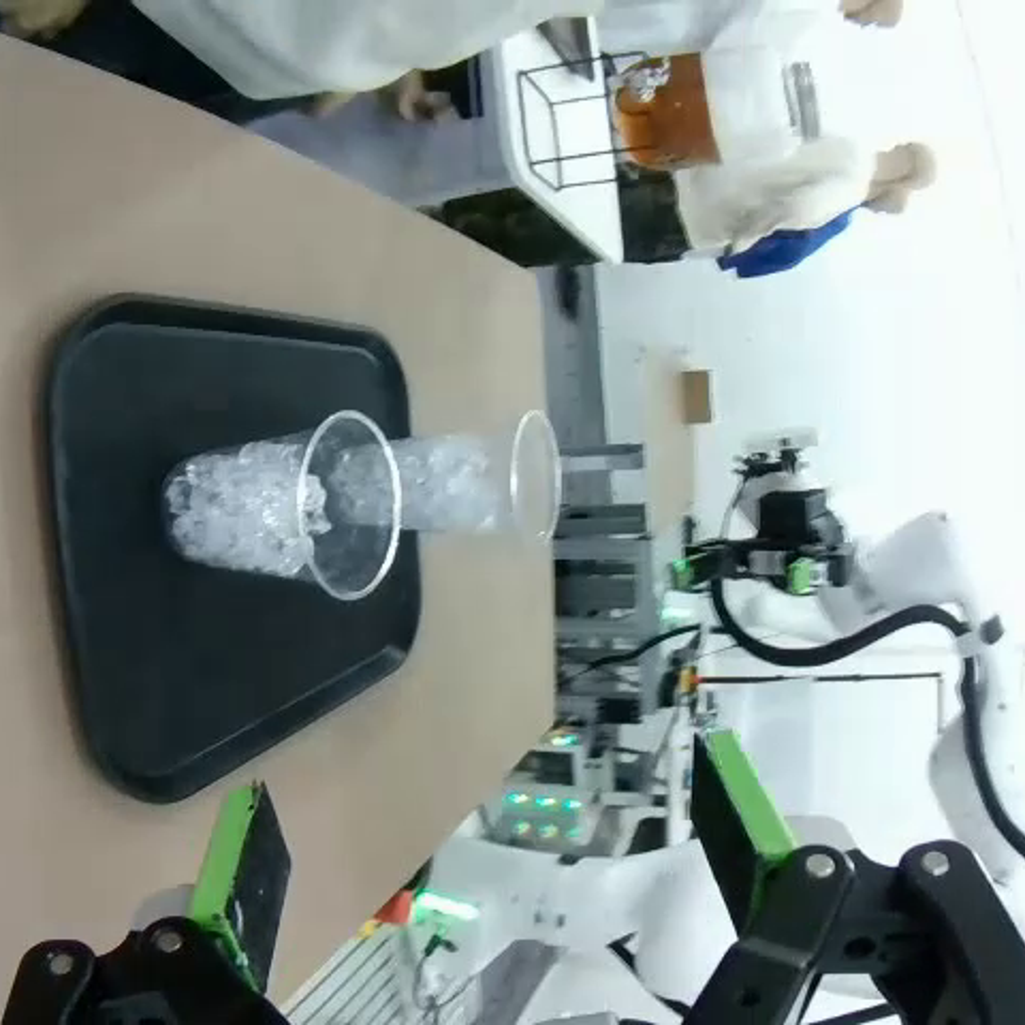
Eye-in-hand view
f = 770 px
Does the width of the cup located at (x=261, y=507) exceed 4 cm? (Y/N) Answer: Y
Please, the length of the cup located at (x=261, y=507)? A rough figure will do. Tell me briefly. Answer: A ruler laid along the cup located at (x=261, y=507) would read about 12 cm.
